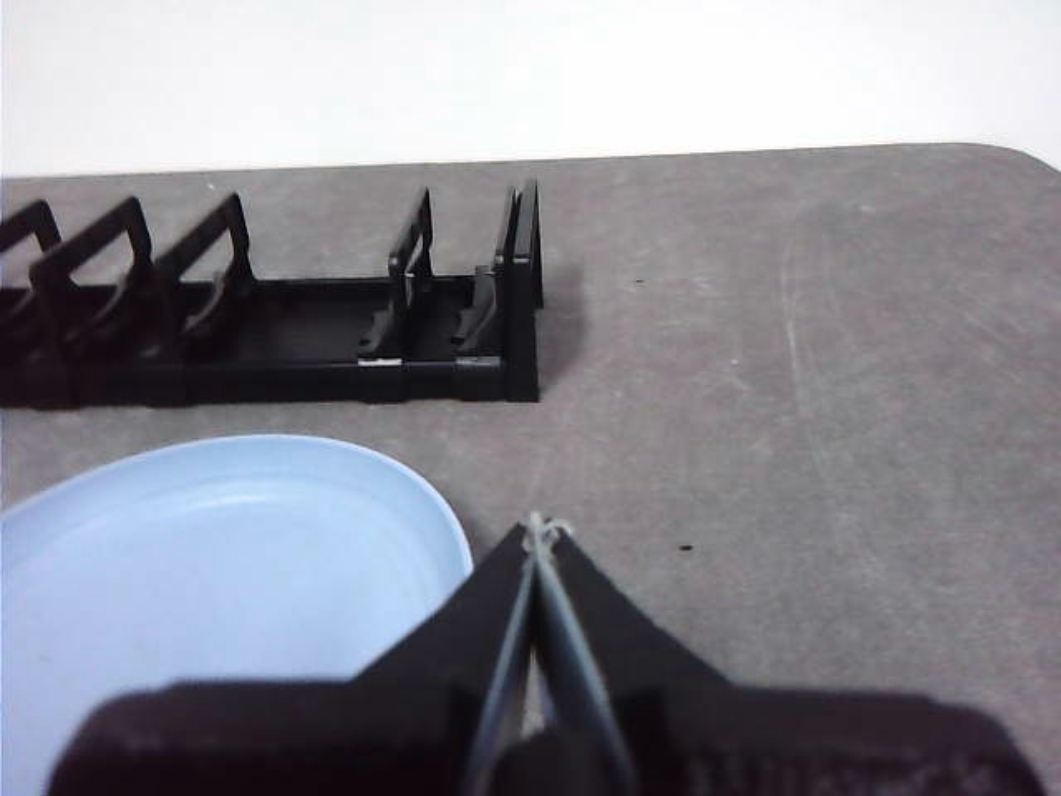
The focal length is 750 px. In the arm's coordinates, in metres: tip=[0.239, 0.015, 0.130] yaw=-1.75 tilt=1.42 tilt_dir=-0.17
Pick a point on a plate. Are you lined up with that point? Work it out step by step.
Plate: at (271, 556)
Going straight down, the gripper lands: below the image
Error right in the image: about -0.112 m
Error up in the image: about 0.132 m
Image right, in the arm's axes = (cos(yaw), sin(yaw)) = (cos(-1.75), sin(-1.75)) = (-0.178, -0.984)
Image up, in the arm's axes = (-sin(yaw), cos(yaw)) = (0.984, -0.178)
Move = error right * image right + error up * image up = -0.112 * (-0.178, -0.984) + 0.132 * (0.984, -0.178) = (0.150, 0.087) m
Goal = tip + move = (0.239, 0.015) + (0.150, 0.087) = (0.389, 0.102) m
Distance to move = sqrt(0.150^2 + 0.087^2) = 0.173 m
Lined up (within 0.02 m)? 0.173 >= 0.02, so no
